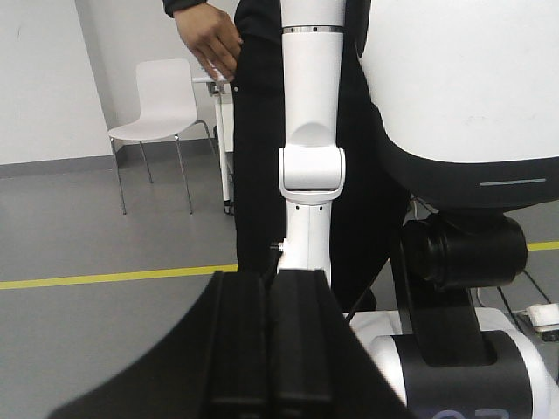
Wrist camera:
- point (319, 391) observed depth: 0.072 metres
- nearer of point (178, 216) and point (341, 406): Point (341, 406)
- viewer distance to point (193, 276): 1.943 metres
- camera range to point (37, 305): 1.862 metres
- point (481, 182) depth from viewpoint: 0.526 metres
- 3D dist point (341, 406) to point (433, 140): 0.504 metres
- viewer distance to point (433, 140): 0.525 metres
